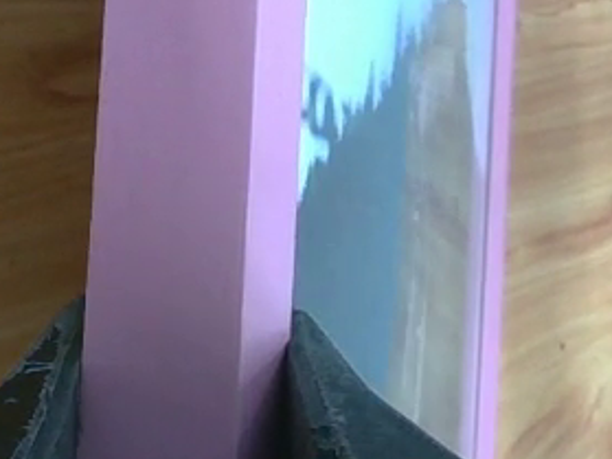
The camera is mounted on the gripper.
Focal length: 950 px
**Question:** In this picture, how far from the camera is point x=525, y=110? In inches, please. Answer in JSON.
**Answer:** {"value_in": 19.1}

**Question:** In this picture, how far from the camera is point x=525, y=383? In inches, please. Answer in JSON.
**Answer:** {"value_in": 19.2}

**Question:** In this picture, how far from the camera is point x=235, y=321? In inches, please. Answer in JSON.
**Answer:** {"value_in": 4.3}

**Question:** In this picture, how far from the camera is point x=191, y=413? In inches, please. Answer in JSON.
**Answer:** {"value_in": 4.4}

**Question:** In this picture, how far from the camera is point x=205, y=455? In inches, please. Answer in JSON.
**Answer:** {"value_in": 4.3}

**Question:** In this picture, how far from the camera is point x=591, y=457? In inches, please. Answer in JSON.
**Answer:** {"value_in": 21.9}

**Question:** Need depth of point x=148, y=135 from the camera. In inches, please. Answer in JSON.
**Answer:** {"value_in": 4.4}

